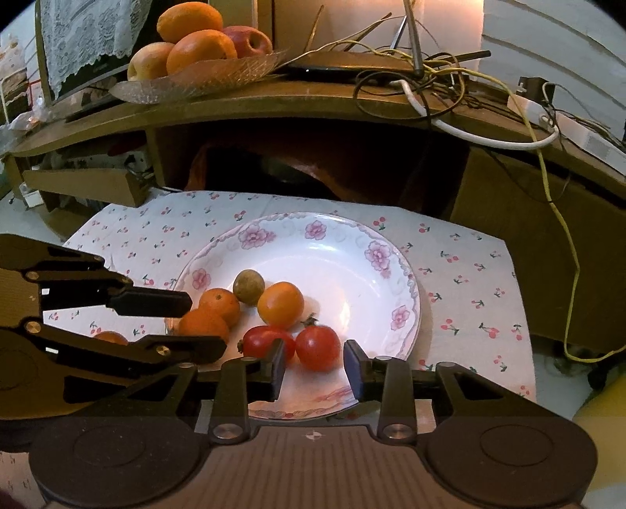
[request] What distance is the white floral plate near (352, 251) from the camera at?
[reply] Its depth is about 24.5 cm.
[request] Which one is closer to the lens, point (298, 293) or the wooden shelf near (274, 102), in this image?
[reply] Point (298, 293) sits closer.
[request] Find the brown round fruit and give the pixel.
[reply] (249, 286)
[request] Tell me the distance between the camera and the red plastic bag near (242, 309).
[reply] This photo doesn't show any red plastic bag.
[request] Does the cherry-print cloth near (462, 274) appear deeper in the image than point (280, 358)?
[reply] yes
